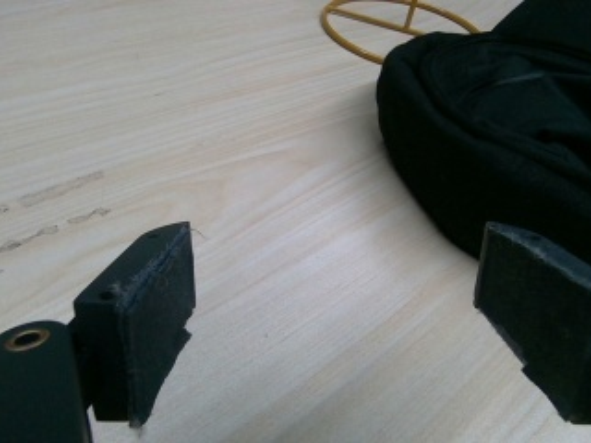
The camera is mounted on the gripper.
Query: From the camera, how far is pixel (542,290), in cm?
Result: 7.7 cm.
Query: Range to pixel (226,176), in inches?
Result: 8.8 in.
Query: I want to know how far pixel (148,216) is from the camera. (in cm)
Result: 19.8 cm.
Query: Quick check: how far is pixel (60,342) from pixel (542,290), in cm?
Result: 8.6 cm.
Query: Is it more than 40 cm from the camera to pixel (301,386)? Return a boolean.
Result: False
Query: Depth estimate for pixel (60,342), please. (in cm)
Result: 6.2 cm.
